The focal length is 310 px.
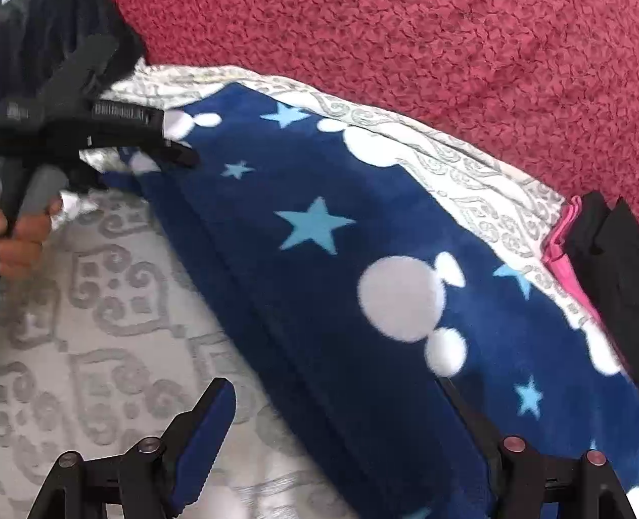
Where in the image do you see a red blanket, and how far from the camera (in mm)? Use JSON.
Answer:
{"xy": [431, 36], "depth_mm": 288}

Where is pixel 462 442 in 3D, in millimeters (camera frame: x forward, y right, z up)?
(78, 44, -56)

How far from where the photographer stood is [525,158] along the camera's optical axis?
34.9 centimetres

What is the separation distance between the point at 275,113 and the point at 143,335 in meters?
0.260

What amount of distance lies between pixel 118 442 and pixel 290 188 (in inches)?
8.65

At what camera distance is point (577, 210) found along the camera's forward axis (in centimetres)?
30.8

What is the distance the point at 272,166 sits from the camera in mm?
266

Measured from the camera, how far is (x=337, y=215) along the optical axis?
0.782ft

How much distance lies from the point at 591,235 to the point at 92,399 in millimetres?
497

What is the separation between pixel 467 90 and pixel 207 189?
0.328 metres

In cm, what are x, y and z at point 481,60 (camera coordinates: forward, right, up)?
(28.5, 18.9, 24.9)

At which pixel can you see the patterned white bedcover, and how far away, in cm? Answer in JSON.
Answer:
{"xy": [92, 349], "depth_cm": 15.1}

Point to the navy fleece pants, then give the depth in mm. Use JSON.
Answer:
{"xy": [380, 309], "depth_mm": 194}

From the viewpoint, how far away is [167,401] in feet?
0.473

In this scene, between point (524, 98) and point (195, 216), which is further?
point (524, 98)

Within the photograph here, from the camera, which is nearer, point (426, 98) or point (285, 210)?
point (285, 210)

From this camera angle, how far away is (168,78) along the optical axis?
40.2 cm

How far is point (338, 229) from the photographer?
0.229 m

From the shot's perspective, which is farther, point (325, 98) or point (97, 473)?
point (325, 98)

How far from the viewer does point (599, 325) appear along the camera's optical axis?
0.239 m
